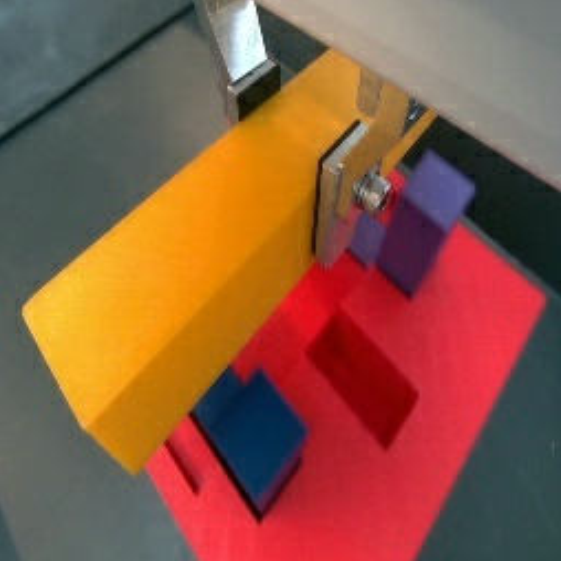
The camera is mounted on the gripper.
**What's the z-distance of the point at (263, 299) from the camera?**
0.121 m

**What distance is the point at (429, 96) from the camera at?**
0.064 m

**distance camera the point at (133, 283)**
0.095 m

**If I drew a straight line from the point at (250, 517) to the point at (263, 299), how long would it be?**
0.104 m

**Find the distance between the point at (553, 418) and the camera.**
0.251 m

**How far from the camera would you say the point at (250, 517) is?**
0.177 m

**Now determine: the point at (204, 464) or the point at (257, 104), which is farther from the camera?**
the point at (204, 464)

